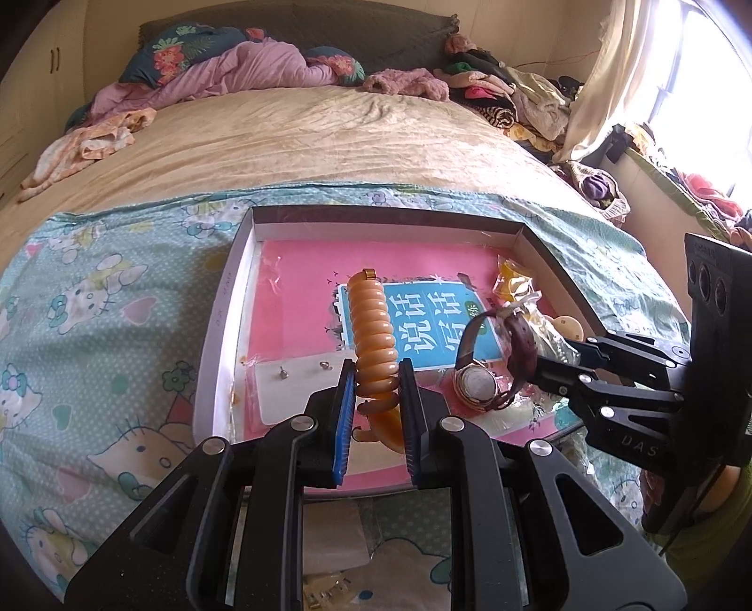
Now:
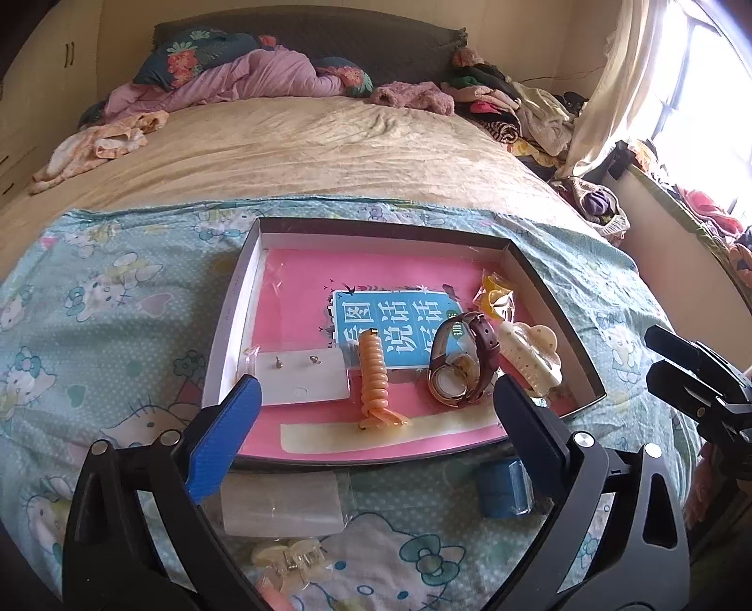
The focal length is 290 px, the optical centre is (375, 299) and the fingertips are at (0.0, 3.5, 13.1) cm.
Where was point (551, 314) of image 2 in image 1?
[573, 302]
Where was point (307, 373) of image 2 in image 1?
[317, 382]
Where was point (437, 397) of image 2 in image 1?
[465, 401]
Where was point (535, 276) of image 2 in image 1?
[553, 261]
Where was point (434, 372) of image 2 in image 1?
[459, 372]
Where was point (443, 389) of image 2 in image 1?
[471, 392]
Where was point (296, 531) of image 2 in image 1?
[316, 567]
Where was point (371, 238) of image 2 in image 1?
[376, 224]
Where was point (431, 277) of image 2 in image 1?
[444, 265]
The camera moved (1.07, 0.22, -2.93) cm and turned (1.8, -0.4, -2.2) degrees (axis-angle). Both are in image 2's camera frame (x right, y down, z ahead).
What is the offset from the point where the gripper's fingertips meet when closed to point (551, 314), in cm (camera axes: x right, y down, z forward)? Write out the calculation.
Match in image 1: (573, 302)
Lens distortion: too large to triangulate
Depth by eye ≈ 26.6 cm
Right of the camera ≈ 18.7 cm
Down from the camera ≈ 1.6 cm
Offset = (right, down, depth) − fingertips = (18.7, 1.6, 26.6) − (0.0, 3.5, 13.1) = (18.7, -1.9, 13.5) cm
Between the fingers? no
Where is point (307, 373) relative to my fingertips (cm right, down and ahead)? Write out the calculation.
Match in image 1: (317, 382)
Lens distortion: small
With the camera's turn undone = (317, 382) rotated by (-1.8, 0.4, 2.2) degrees = (315, 390)
Disparity in y = 390 − 373 = 17 px
Pixels from centre = 390 − 299 = 91 px
Depth = (focal length × move down − pixels from centre × move ahead) ÷ disparity = (290 × 0.22 − 91 × (-2.93)) ÷ 17 = (63.8 − (-266.63)) ÷ 17 = 330.43 ÷ 17 = 19.4 cm
Right of the camera ≈ -4.8 cm
Down from the camera ≈ 5.2 cm
Offset = (right, down, depth) − fingertips = (-4.8, 5.2, 19.4) − (0.0, 3.5, 13.1) = (-4.8, 1.7, 6.3) cm
Between the fingers? no
